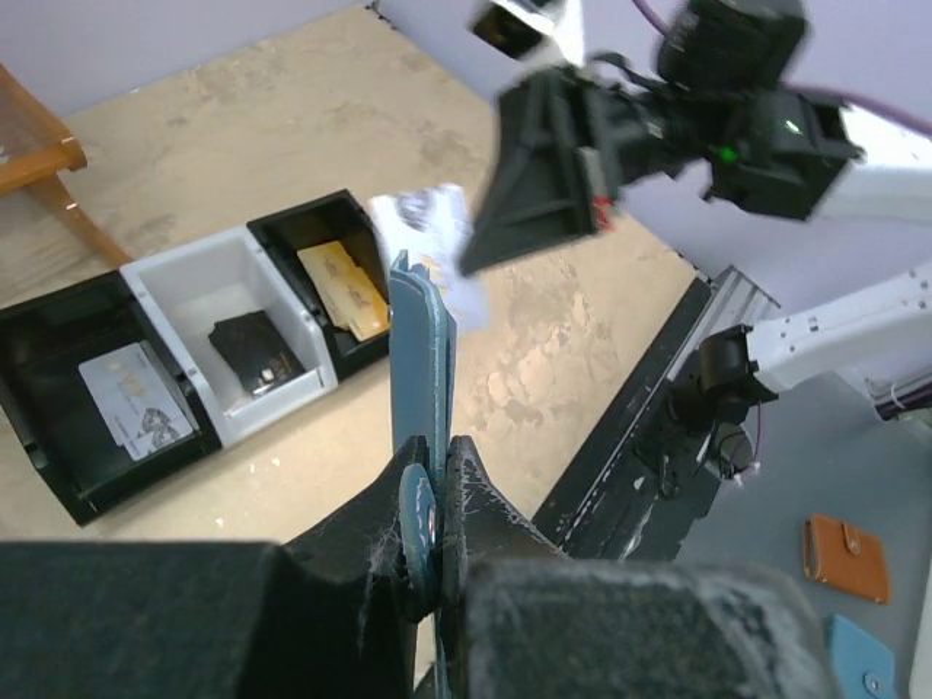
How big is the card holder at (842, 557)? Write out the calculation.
Real size ~ 11.0 cm
Opposite edges: (803, 542), (887, 571)
Apparent size = sqrt((887 - 803)**2 + (571 - 542)**2) = 89 px
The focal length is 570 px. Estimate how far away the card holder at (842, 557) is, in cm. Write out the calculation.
Distance from the camera = focal length * real size / apparent size = 570 * 11.0 / 89 = 70.4 cm
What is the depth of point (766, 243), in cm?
82.9
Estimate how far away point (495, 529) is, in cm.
8.4
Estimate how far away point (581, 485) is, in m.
0.633
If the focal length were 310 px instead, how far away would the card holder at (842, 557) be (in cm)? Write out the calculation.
Distance from the camera = focal length * real size / apparent size = 310 * 11.0 / 89 = 38.3 cm
